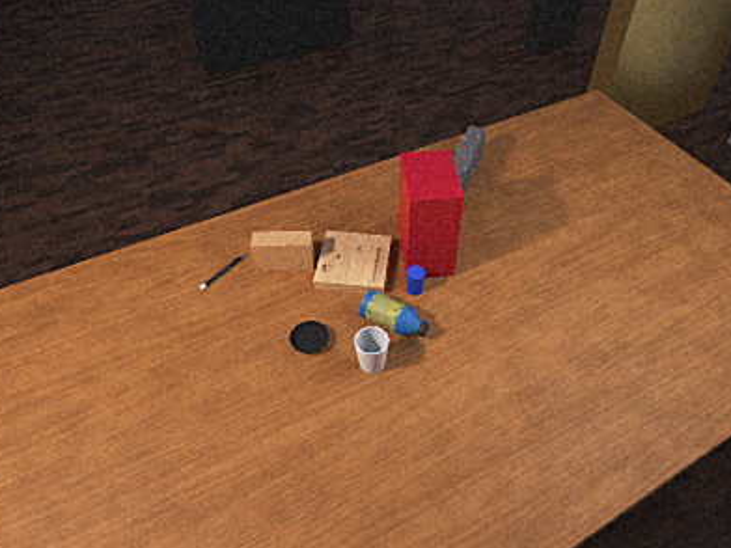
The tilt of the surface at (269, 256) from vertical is 0 degrees.
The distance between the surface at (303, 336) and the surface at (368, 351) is 13.8 cm.
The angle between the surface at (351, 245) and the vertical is 89 degrees.
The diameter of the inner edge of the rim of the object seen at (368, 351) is 5.9 cm.
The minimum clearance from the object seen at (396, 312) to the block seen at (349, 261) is 2.2 cm.
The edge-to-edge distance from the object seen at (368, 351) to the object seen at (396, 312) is 4.4 cm.
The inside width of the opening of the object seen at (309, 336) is 7.5 cm.
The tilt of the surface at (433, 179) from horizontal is 0 degrees.
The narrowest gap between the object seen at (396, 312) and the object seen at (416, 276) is 5.6 cm.
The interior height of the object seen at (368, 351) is 7.3 cm.
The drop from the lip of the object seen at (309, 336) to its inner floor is 1.4 cm.
